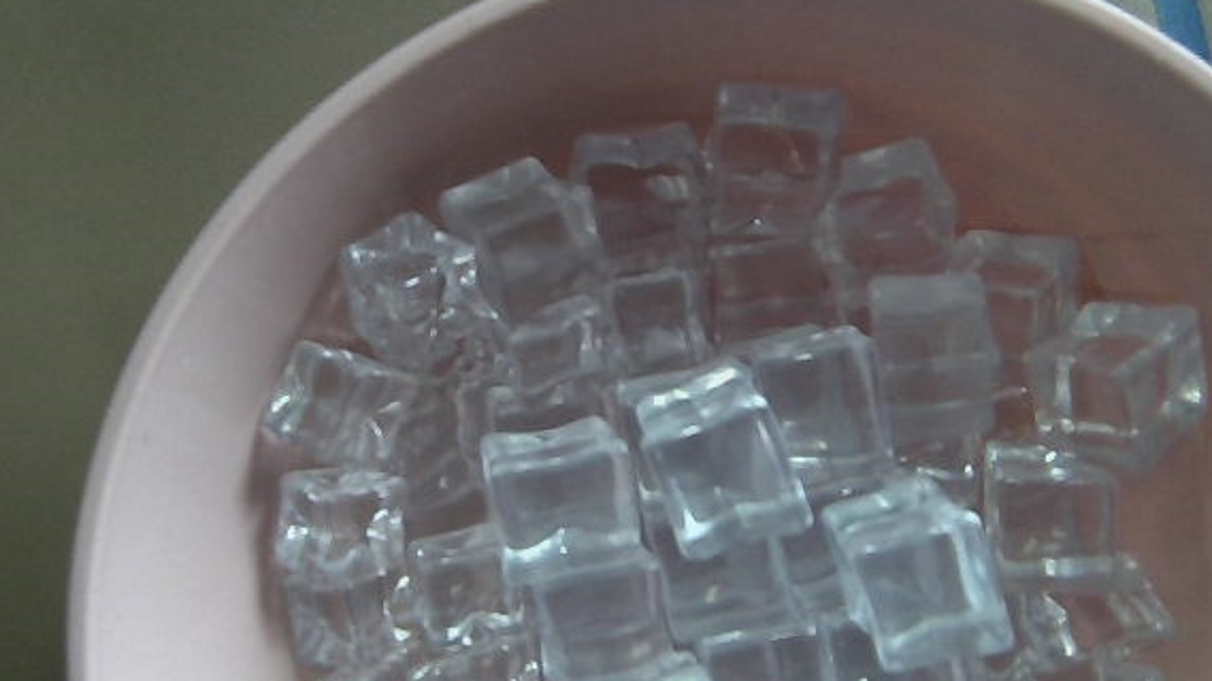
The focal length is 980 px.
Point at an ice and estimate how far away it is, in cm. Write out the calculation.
Location: (1117, 384)
Edge pixels: (1115, 303), (1115, 464)
Size in pixels = 464 - 303 = 161 px
Actual size ≈ 3.0 cm
Depth = focal length · actual size / size in pixels = 980 · 3.0 / 161 = 18.3 cm
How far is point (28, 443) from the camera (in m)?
0.233
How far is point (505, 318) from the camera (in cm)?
17.9
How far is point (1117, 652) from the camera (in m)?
0.186
